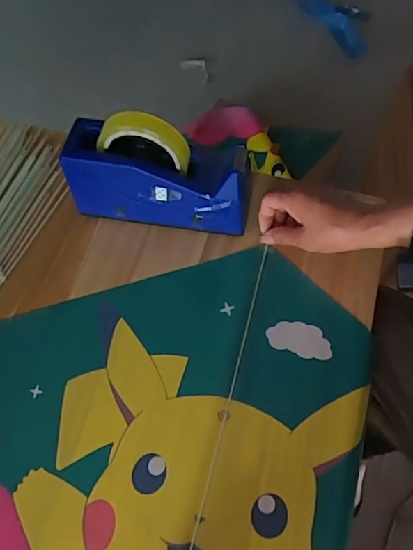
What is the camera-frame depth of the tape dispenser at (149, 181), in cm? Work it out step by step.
Opposite edges: (60, 162), (251, 191)
True span across the line of sight ≈ 21.3 cm
Span in the image = √((251 - 60)² + (191 - 162)²) = 193 px
Focal length ≈ 480 px
Distance = focal length × true span / span in the image = 480 × 21.3 / 193 = 53.0 cm
